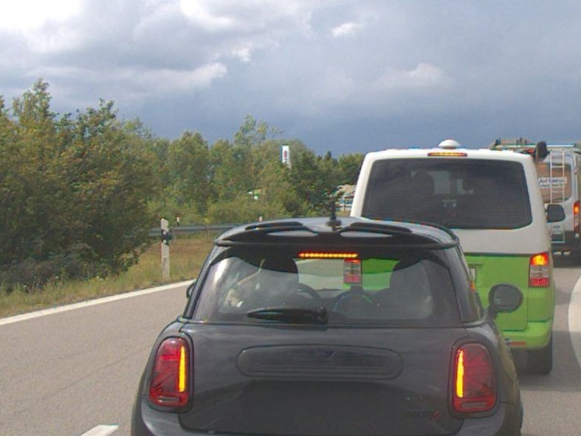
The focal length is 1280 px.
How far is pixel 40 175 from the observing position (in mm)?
28649

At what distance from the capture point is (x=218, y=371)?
538cm

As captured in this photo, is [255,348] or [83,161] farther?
[83,161]

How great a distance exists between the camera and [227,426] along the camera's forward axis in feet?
17.6

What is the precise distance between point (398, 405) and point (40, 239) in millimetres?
25300

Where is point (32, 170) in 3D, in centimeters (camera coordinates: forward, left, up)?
(2929, 578, 101)

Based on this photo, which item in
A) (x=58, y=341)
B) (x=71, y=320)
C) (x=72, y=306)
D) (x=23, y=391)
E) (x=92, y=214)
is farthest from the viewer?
(x=92, y=214)

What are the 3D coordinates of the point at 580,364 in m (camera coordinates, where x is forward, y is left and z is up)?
(11.97, -2.74, -1.32)

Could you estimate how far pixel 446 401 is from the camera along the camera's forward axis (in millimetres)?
5209

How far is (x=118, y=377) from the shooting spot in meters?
11.3

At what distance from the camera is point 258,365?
530 cm

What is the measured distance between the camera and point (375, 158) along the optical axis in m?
11.1

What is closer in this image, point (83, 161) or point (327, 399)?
point (327, 399)

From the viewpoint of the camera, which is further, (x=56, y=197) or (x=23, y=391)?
(x=56, y=197)

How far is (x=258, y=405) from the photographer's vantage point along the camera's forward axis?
528 cm

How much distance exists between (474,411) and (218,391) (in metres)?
1.07

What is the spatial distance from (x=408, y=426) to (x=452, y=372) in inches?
11.0

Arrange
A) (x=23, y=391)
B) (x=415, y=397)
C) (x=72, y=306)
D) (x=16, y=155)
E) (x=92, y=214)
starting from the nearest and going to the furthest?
(x=415, y=397)
(x=23, y=391)
(x=72, y=306)
(x=16, y=155)
(x=92, y=214)

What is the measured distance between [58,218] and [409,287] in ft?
83.2

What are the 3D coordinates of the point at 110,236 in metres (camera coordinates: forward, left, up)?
(31.66, 4.37, -0.43)

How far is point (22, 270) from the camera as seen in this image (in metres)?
29.0

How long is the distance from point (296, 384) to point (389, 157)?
19.3 ft

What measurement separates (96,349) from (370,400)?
8141mm
